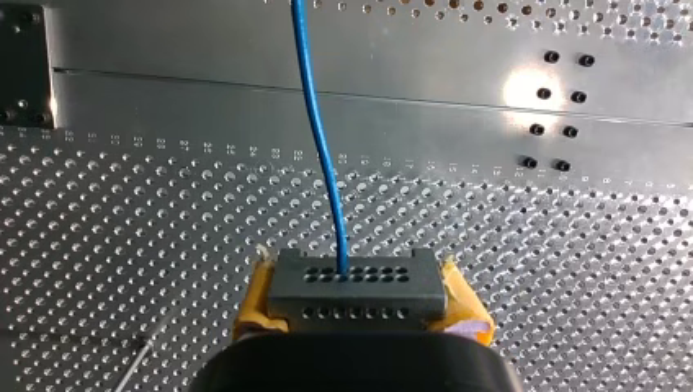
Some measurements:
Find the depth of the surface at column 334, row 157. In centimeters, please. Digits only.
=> 43.8
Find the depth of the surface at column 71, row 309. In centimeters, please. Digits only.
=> 48.1
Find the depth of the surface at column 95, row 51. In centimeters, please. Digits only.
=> 40.9
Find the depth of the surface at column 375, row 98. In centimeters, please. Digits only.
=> 42.4
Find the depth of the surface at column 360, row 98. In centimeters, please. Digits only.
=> 42.3
